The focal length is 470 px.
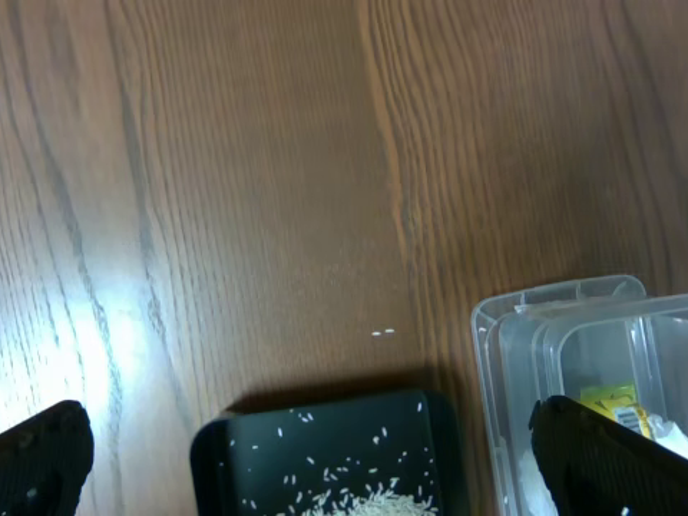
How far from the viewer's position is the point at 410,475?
369 mm

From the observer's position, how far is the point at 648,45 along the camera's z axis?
0.398 metres

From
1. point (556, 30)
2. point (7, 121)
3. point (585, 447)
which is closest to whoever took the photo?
point (585, 447)

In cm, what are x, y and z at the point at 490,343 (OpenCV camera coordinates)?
(11.5, 6.8, 37.7)

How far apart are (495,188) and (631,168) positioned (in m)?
0.115

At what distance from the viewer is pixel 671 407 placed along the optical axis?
38.7 cm

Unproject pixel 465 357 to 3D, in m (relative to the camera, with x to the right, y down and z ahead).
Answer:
(0.095, 0.079, 0.377)

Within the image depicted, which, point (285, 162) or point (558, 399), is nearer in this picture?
point (558, 399)

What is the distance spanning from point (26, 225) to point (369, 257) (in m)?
0.265

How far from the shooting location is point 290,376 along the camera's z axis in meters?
0.360

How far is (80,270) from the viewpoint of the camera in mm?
341

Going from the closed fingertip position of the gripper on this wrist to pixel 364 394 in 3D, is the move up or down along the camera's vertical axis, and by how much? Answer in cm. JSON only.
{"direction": "down", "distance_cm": 7.3}

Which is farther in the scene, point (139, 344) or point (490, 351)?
point (490, 351)

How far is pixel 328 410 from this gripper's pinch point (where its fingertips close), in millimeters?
279

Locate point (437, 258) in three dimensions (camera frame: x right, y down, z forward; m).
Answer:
(0.073, 0.001, 0.375)

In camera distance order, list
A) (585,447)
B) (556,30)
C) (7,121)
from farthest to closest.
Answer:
(556,30) > (7,121) > (585,447)

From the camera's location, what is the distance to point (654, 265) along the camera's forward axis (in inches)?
15.60

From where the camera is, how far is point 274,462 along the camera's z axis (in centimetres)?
35.6

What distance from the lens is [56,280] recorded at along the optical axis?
339 mm

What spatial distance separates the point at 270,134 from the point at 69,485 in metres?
0.310

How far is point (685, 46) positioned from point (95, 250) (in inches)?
19.81

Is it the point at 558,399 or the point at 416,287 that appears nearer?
the point at 558,399

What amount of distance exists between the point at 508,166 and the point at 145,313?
30.8cm

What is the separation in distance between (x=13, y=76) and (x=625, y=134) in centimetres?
48.8

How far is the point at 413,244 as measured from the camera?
0.373m

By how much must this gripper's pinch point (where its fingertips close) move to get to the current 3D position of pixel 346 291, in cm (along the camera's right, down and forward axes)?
(0.9, -0.8, 27.1)

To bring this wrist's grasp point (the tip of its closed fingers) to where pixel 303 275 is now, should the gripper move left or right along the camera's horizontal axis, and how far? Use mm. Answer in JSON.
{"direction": "left", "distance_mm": 24}
